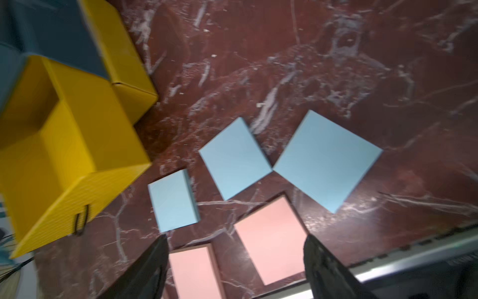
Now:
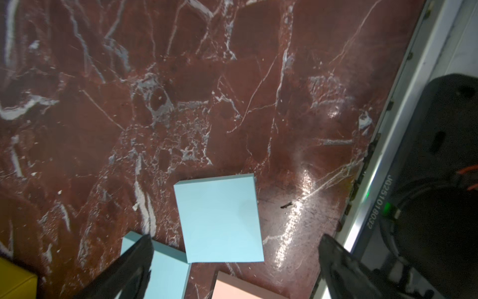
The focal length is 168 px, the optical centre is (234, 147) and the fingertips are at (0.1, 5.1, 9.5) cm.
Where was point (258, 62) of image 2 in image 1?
[469, 69]
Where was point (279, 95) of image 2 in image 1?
[463, 108]
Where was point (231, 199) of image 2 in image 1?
[346, 153]
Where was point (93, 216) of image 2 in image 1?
[224, 89]
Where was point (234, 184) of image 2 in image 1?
[360, 144]
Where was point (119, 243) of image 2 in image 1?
[227, 120]
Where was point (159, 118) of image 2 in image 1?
[335, 55]
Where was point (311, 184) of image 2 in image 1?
[423, 195]
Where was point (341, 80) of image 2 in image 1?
out of view
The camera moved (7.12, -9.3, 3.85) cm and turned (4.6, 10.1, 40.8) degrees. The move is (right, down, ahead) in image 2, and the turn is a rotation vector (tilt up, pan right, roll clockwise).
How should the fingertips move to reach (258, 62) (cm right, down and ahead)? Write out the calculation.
In image 1: (469, 69)
Lens distortion: small
Without the rotation = (469, 69) rotated by (-4.6, -10.1, -40.8) degrees = (315, -3)
Disparity in y = -3 - 62 = -65 px
Pixels from centre = -3 - 147 = -150 px
Depth = (focal length · move down - pixels from centre · move ahead) / disparity = (168 · (-9.3) - (-150) · 3.85) / (-65) = (-1562.4 - (-577.5)) / (-65) = -984.9 / (-65) = 15.2 cm
Right of the camera ≈ 2.2 cm
Down from the camera ≈ -7.1 cm
Offset = (right, down, depth) - fingertips = (2.2, -7.1, 15.2) - (0.1, 5.1, 9.5) = (2.1, -12.2, 5.7) cm
Between the fingers? no
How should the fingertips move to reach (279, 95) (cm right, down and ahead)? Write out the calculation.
In image 1: (463, 108)
Lens distortion: small
Without the rotation = (463, 108) rotated by (-4.6, -10.1, -40.8) degrees = (332, 23)
Disparity in y = 23 - 95 = -72 px
Pixels from centre = 23 - 147 = -124 px
Depth = (focal length · move down - pixels from centre · move ahead) / disparity = (168 · (-9.3) - (-124) · 3.85) / (-72) = (-1562.4 - (-477.4)) / (-72) = -1085 / (-72) = 15.1 cm
Right of the camera ≈ 4.0 cm
Down from the camera ≈ -4.3 cm
Offset = (right, down, depth) - fingertips = (4.0, -4.3, 15.1) - (0.1, 5.1, 9.5) = (3.9, -9.4, 5.6) cm
Between the fingers? no
